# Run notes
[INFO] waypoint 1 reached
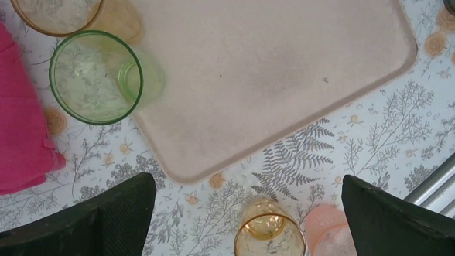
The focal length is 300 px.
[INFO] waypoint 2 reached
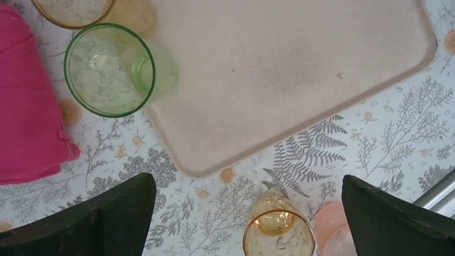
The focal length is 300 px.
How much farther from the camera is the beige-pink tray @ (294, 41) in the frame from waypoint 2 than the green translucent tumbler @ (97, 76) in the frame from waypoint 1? 6.7 centimeters
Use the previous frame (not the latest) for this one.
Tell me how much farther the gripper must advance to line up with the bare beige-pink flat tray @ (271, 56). 26.7 centimeters
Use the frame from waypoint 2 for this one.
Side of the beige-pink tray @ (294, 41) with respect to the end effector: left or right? right
